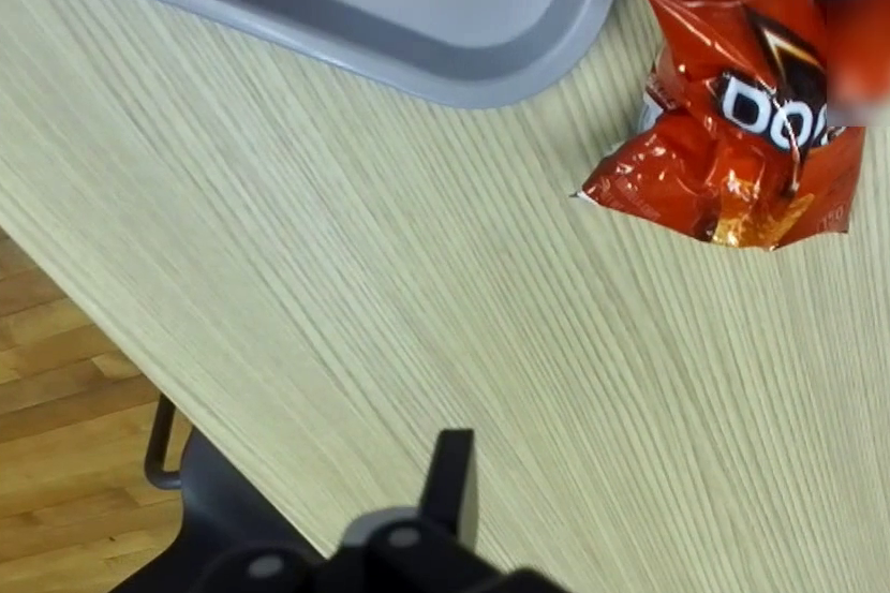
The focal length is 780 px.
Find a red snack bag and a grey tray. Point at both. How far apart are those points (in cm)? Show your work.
Red snack bag: pixel (735, 171), depth ≈ 30.4 cm
Grey tray: pixel (469, 47), depth ≈ 32.2 cm
Gap in the image plane ≈ 11.9 cm
Depth gap = 32.2 - 30.4 = 1.8 cm
Distance = √(gap in the image plane² + depth gap²) = √(11.9² + 1.8²) = 12.0 cm
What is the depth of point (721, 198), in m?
0.312
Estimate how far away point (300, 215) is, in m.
0.373
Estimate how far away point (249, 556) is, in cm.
10.8
